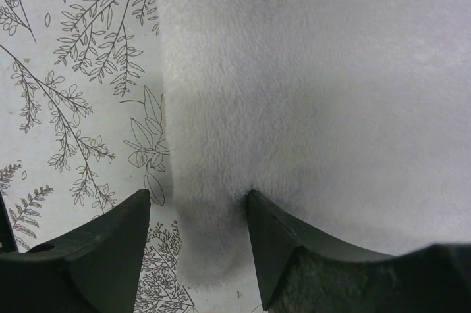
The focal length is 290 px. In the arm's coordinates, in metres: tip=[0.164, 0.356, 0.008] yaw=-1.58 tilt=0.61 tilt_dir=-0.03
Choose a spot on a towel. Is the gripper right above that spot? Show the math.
Towel: pixel (319, 89)
Where the gripper would land: (197, 194)
Offset right in the image ≈ 0.054 m
Offset up in the image ≈ 0.054 m
Image right, in the arm's axes = (cos(yaw), sin(yaw)) = (cos(-1.58), sin(-1.58)) = (-0.009, -1.000)
Image up, in the arm's axes = (-sin(yaw), cos(yaw)) = (1.000, -0.009)
Move = offset right × image right + offset up × image up = 0.054 × (-0.009, -1.000) + 0.054 × (1.000, -0.009) = (0.054, -0.054) m
New position = tip + move = (0.164, 0.356) + (0.054, -0.054) = (0.218, 0.302) m
Length of the move = √(0.054² + (-0.054)²) = 0.076 m
Lined up (within 0.02 m)? 0.076 ≥ 0.02, so no
